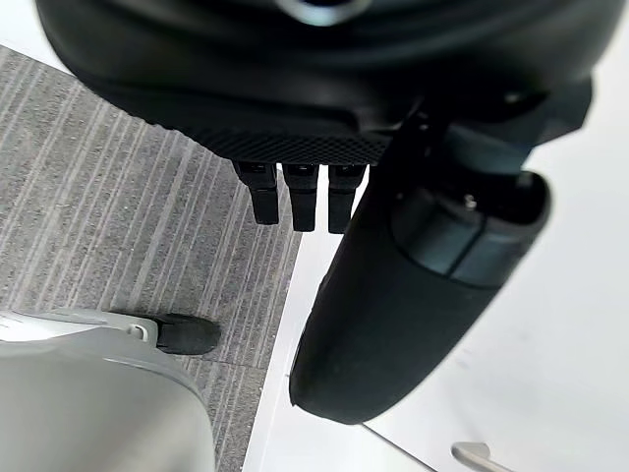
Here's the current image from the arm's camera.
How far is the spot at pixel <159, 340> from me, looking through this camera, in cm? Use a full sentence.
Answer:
The image puts the spot at pixel <159, 340> at a depth of 49.2 cm.
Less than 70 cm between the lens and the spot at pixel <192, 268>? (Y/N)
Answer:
Y.
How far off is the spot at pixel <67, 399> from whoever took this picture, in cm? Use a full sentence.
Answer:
The distance between the lens and the spot at pixel <67, 399> is 9.5 cm.
